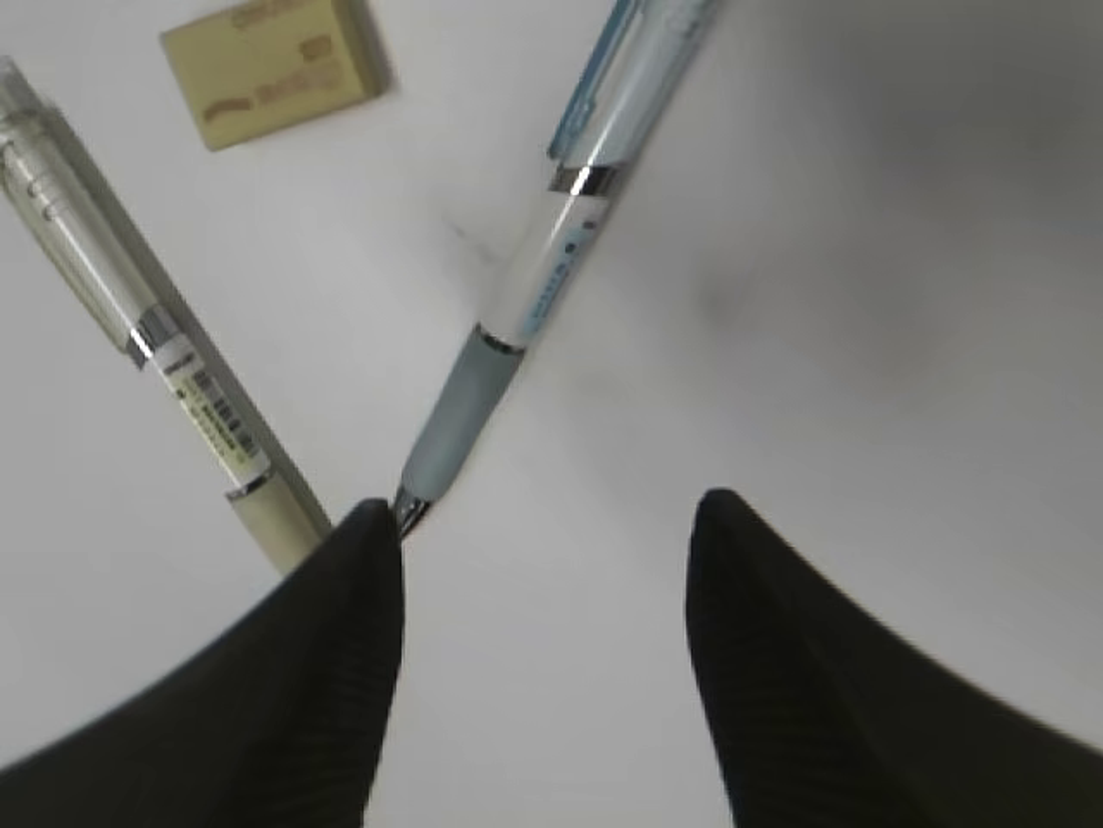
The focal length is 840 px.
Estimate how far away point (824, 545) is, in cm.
18.2
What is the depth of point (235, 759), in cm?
6.3
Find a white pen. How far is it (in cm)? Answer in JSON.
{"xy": [648, 42], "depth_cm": 14.2}
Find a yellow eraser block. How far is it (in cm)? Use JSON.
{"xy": [262, 68], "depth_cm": 14.3}
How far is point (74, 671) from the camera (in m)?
0.203
